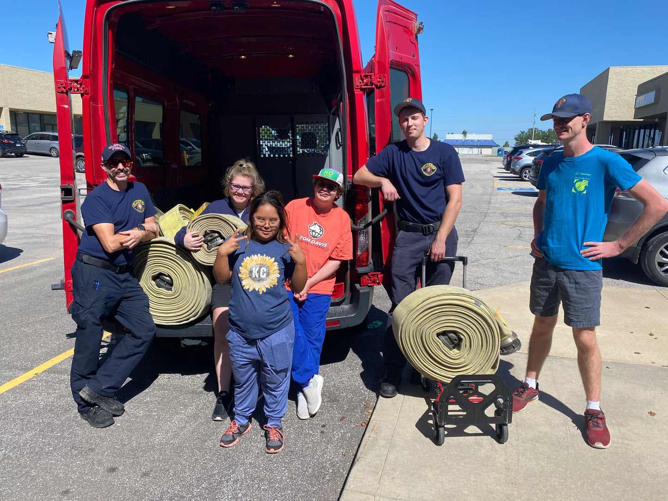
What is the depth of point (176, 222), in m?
3.871
